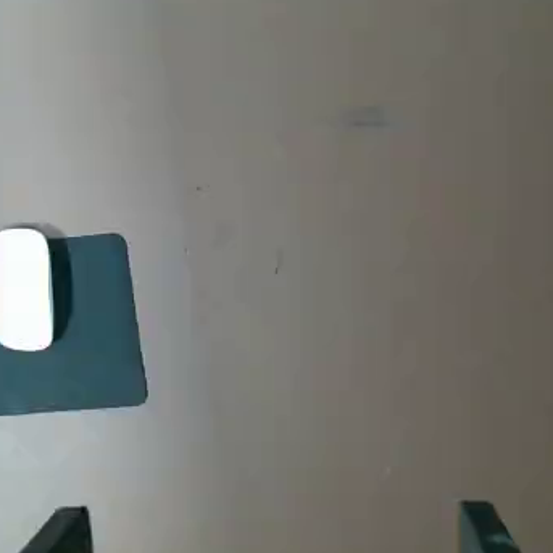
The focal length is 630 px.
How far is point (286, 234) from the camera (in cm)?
56.7
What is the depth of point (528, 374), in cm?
57.7
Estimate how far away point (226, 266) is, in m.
0.572
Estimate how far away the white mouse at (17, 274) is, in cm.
57.3
